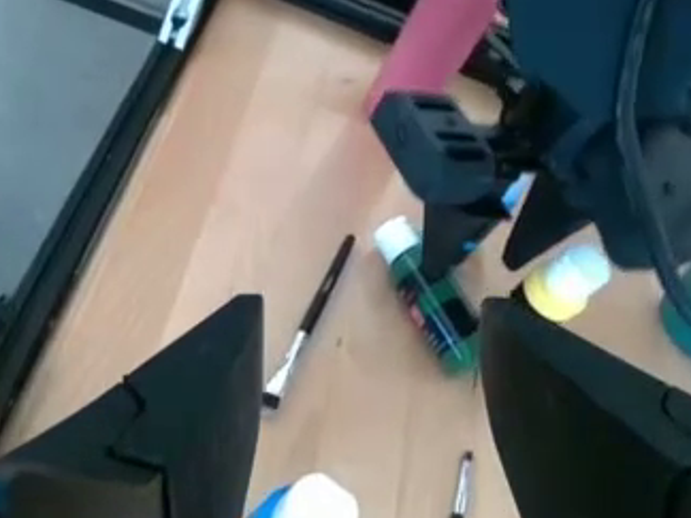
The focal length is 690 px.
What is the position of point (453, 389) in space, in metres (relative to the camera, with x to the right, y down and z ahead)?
(0.063, 0.076, 0.417)

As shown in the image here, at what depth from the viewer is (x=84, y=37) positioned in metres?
1.595

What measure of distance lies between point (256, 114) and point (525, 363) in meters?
0.418

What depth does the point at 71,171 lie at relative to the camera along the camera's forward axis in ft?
4.527

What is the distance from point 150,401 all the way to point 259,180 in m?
0.387

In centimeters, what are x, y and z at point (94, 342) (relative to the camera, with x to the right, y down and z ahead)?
(-12.8, 4.2, 35.2)

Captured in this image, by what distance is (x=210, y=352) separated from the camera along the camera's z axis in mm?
84

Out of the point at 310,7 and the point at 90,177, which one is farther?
the point at 310,7

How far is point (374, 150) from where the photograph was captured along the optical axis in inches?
19.93

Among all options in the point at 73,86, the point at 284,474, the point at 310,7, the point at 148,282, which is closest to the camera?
the point at 284,474

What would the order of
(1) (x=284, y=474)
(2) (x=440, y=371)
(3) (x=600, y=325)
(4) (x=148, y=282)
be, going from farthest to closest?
(3) (x=600, y=325), (2) (x=440, y=371), (4) (x=148, y=282), (1) (x=284, y=474)

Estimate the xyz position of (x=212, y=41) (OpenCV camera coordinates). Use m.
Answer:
(-0.101, -0.164, 0.508)

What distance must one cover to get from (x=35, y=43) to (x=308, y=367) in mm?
1443

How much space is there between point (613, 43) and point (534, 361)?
158 millimetres

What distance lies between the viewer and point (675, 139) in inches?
10.81

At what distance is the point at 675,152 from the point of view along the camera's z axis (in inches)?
10.83

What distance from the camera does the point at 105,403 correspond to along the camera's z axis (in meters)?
0.071

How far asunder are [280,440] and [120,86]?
4.517 ft

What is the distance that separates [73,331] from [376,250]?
0.193m

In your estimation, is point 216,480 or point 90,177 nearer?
point 216,480

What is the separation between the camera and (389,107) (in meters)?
0.296

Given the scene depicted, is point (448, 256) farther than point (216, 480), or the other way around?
point (448, 256)

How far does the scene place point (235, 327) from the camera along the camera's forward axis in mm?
92
